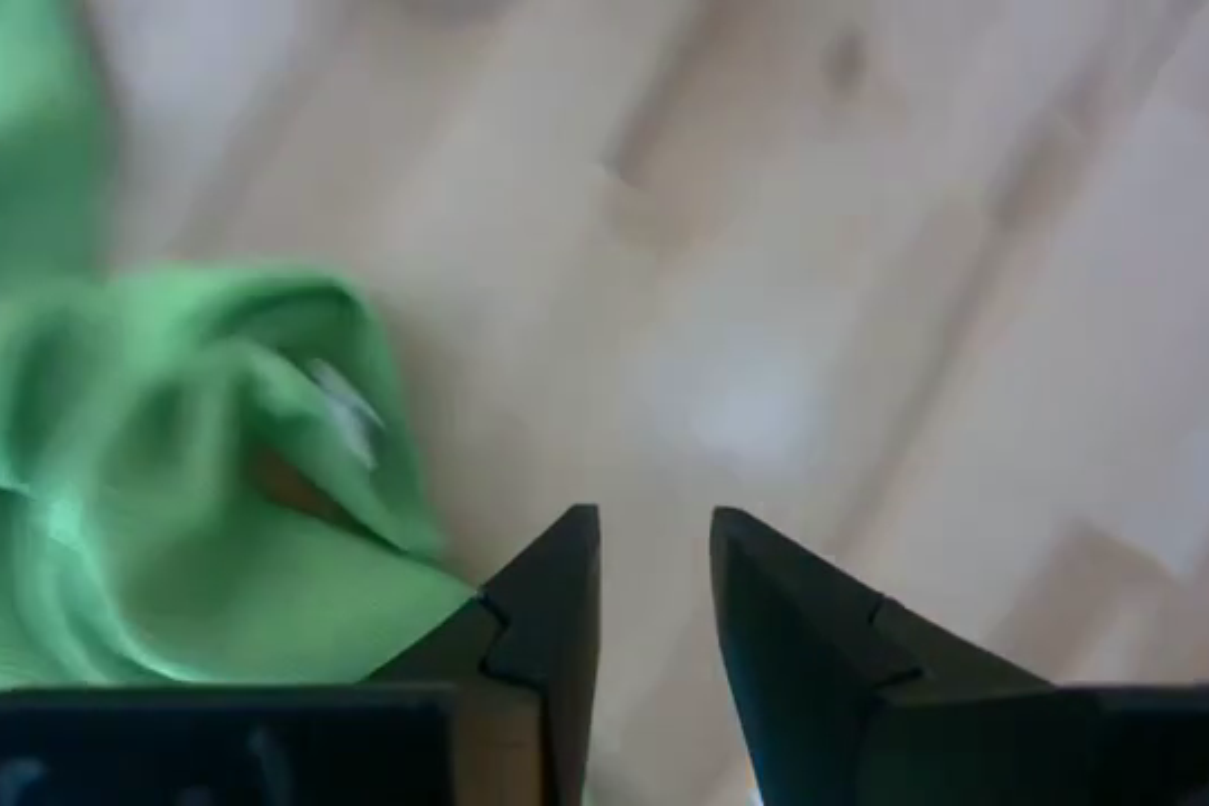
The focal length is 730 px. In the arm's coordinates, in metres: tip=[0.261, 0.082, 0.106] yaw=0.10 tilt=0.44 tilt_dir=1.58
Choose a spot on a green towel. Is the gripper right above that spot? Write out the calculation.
Green towel: at (95, 558)
Spot straight below the gripper: (611, 505)
Gap right in the picture ≈ -0.119 m
Gap up in the picture ≈ -0.009 m
Picture right, in the arm's axes = (cos(yaw), sin(yaw)) = (cos(0.10), sin(0.10)) = (0.995, 0.100)
Picture up, in the arm's axes = (-sin(yaw), cos(yaw)) = (-0.100, 0.995)
Move = gap right × picture right + gap up × picture up = -0.119 × (0.995, 0.100) + (-0.009) × (-0.100, 0.995) = (-0.118, -0.021) m
Goal = tip + move = (0.261, 0.082) + (-0.118, -0.021) = (0.143, 0.061) m
Distance to move = √((-0.118)² + (-0.021)²) = 0.120 m
Lined up (within 0.02 m)? 0.120 ≥ 0.02, so no
